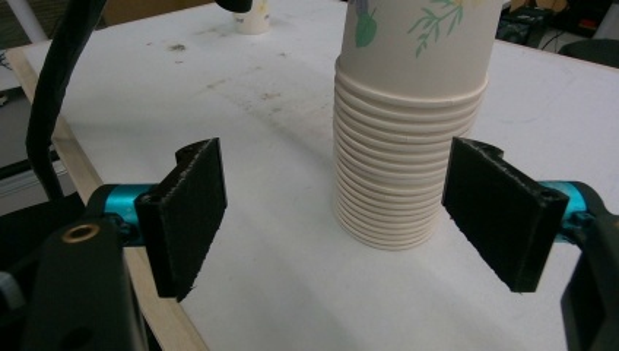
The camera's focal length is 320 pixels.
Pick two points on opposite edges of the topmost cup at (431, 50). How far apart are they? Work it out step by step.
True size ~ 6.2 cm
Edge pixels: (342, 50), (491, 50)
Size in the image = 491 - 342 = 149 px
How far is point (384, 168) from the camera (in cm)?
15.7
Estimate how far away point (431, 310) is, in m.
0.166
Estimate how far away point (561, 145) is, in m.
0.264
